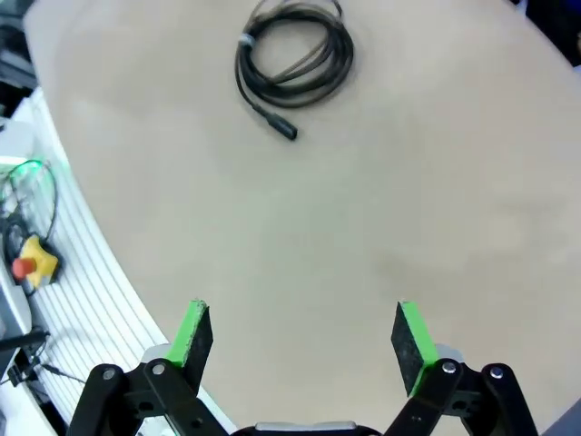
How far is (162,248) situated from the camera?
35.2 centimetres

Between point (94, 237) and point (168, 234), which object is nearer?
point (168, 234)

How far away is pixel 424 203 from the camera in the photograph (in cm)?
29.8

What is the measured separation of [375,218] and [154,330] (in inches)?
16.66

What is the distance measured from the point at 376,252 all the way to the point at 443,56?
0.225 meters

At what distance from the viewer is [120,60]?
378mm

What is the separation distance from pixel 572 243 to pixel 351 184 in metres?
0.260

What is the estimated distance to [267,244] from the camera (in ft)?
1.076

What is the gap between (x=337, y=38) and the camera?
305 millimetres

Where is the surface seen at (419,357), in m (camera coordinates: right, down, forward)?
(0.043, 0.044, 0.099)

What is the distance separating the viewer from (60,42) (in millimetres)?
415

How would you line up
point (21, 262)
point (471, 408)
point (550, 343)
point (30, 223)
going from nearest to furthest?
point (471, 408)
point (550, 343)
point (21, 262)
point (30, 223)

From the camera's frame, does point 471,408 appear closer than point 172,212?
Yes

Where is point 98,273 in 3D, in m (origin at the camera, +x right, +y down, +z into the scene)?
(-0.365, 0.092, 0.544)

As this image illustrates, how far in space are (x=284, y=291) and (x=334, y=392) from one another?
12.1 cm

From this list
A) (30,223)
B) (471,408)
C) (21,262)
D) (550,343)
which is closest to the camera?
(471,408)

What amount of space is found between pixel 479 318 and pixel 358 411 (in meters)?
0.158

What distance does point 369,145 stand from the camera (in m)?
0.310

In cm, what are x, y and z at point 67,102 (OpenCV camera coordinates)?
(-34.5, -19.0, 39.8)

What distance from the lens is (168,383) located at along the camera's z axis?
0.082 metres

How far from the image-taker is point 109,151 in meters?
0.374

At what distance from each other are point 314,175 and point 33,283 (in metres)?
0.605

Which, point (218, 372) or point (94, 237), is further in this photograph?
point (94, 237)
